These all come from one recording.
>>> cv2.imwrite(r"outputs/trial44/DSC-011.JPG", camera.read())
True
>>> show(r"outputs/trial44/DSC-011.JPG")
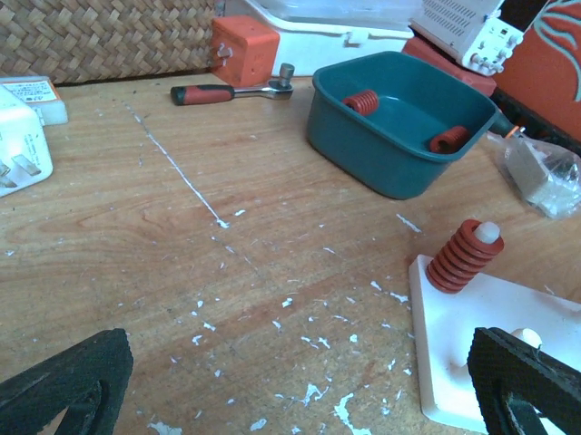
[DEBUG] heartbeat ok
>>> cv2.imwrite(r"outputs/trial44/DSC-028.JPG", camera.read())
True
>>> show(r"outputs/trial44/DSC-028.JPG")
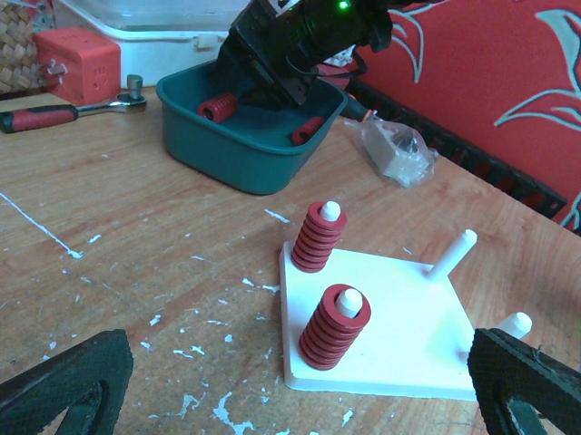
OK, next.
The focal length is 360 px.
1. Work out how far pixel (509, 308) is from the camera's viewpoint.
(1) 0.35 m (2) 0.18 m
(1) 0.35 m
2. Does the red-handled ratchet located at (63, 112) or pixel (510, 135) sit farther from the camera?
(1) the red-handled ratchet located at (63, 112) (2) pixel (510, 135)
(2) pixel (510, 135)
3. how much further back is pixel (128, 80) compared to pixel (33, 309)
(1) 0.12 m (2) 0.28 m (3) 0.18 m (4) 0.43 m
(3) 0.18 m
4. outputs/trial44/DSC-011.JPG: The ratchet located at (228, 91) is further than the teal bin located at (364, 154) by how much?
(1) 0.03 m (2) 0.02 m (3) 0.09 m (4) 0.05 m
(4) 0.05 m
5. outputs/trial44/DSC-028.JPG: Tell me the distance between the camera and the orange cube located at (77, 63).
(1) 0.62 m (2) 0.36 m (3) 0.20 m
(2) 0.36 m
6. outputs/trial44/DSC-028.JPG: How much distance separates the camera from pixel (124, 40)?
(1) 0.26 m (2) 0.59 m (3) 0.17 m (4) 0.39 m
(4) 0.39 m
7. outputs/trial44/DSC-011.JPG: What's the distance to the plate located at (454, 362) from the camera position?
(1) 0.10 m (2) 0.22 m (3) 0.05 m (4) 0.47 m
(2) 0.22 m
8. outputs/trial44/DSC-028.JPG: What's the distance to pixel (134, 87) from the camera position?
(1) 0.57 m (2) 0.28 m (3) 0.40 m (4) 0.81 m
(3) 0.40 m
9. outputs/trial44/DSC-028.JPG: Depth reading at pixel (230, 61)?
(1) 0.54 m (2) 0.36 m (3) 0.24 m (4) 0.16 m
(2) 0.36 m
